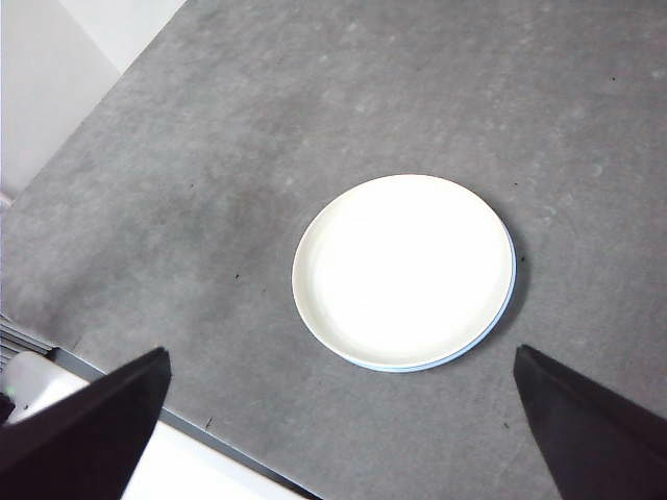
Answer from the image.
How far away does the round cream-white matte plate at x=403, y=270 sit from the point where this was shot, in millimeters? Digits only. 457
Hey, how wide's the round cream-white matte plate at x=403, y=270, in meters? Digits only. 0.200
